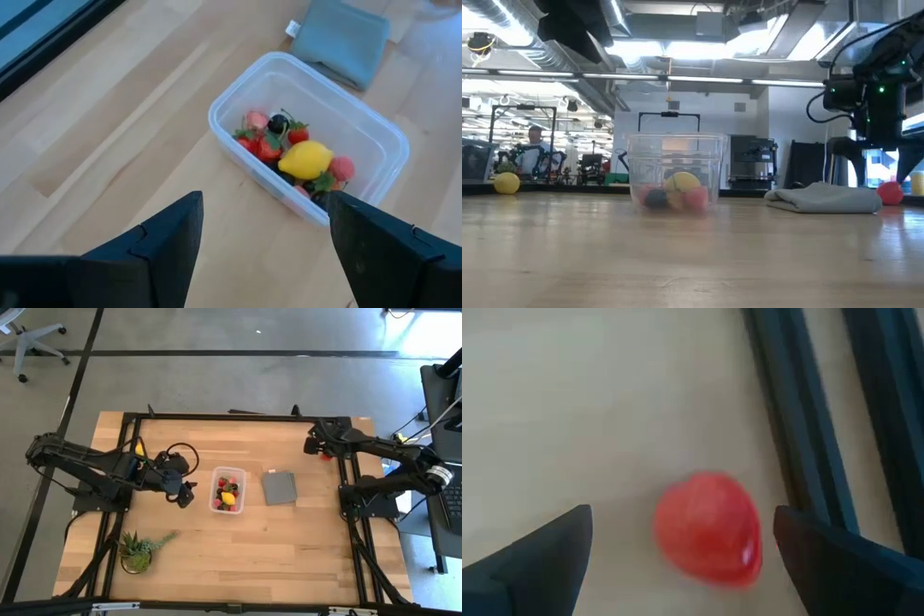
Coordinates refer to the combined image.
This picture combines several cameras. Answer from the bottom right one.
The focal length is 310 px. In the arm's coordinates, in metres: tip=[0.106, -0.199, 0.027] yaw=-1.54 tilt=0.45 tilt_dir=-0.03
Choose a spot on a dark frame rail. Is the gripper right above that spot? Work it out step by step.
Dark frame rail: at (803, 423)
Where the gripper would land: (685, 517)
Gap right in the image: about 0.055 m
Gap up in the image: about 0.042 m
Image right, in the arm's axes = (cos(yaw), sin(yaw)) = (cos(-1.54), sin(-1.54)) = (0.031, -1.000)
Image up, in the arm's axes = (-sin(yaw), cos(yaw)) = (1.000, 0.031)
Move = gap right * image right + gap up * image up = 0.055 * (0.031, -1.000) + 0.042 * (1.000, 0.031) = (0.044, -0.054) m
Goal = tip + move = (0.106, -0.199) + (0.044, -0.054) = (0.150, -0.253) m
Length of the move = sqrt(0.044^2 + (-0.054)^2) = 0.070 m
Lined up (within 0.02 m)? 0.070 >= 0.02, so no
